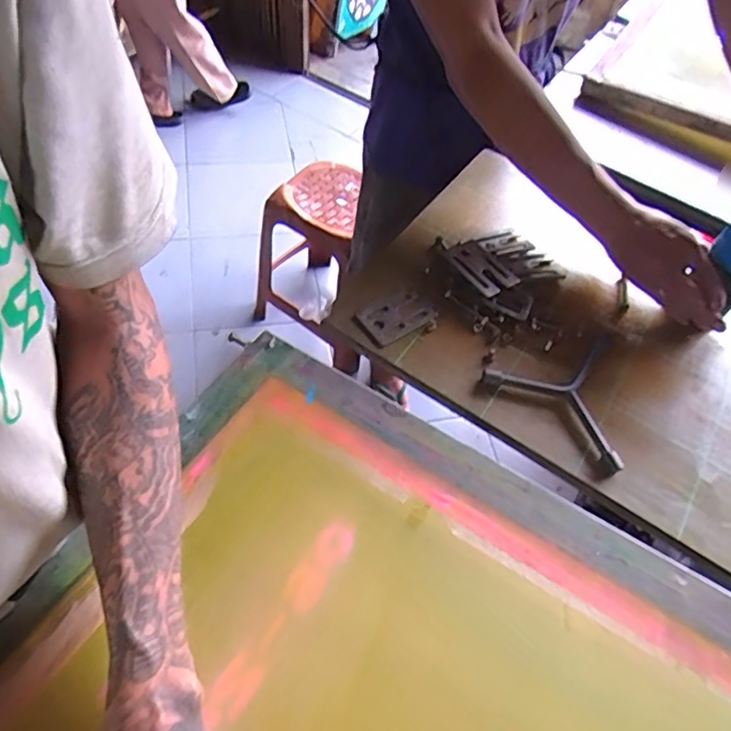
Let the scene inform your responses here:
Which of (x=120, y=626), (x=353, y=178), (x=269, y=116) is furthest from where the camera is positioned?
(x=269, y=116)

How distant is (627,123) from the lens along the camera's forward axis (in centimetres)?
92.0

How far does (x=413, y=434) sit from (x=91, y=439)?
0.843 feet

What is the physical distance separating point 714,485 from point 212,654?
471 millimetres

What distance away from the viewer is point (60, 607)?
0.402 metres

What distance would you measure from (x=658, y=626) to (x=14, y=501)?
42.8 centimetres

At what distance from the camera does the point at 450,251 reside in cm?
67.1

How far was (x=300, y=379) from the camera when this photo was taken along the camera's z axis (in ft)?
1.714

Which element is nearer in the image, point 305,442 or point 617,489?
point 305,442

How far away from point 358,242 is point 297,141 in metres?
1.036

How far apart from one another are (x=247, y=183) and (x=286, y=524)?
66.67 inches

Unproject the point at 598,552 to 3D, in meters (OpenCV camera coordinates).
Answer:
(0.179, 0.144, 0.437)

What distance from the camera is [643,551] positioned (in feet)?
1.445

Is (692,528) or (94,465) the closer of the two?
(94,465)

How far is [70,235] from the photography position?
300 mm

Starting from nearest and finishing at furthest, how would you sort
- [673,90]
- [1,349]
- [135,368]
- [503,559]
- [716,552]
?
[1,349], [135,368], [503,559], [716,552], [673,90]

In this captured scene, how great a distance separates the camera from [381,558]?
43.0 centimetres

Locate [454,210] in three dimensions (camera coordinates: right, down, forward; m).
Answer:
(0.117, -0.205, 0.747)

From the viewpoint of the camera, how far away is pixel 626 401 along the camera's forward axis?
58.8 centimetres

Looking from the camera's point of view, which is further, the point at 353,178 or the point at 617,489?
the point at 353,178

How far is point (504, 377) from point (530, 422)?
0.053 metres

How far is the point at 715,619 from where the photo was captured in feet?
1.363

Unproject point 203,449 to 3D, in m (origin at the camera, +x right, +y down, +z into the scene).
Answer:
(-0.133, 0.069, 0.467)
